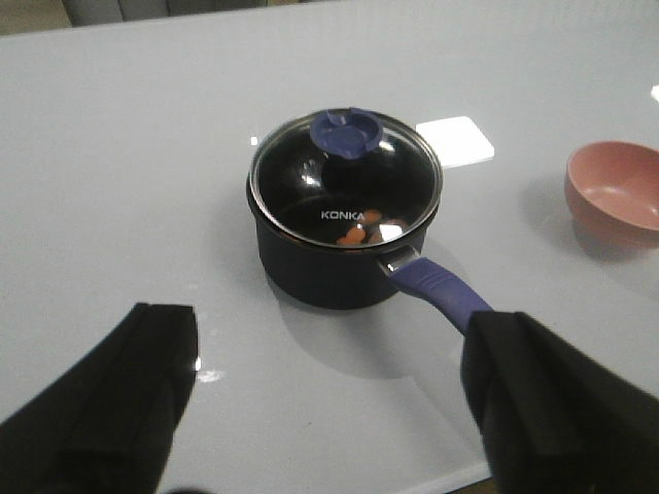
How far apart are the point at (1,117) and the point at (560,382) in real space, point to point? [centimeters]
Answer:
74.3 centimeters.
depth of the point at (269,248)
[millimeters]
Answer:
435 millimeters.
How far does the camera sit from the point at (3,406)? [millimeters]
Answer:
391 millimeters.
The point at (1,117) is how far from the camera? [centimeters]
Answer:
64.8 centimeters.
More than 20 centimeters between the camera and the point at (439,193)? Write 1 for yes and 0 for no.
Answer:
1
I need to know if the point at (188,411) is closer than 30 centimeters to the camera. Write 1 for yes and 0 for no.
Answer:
0
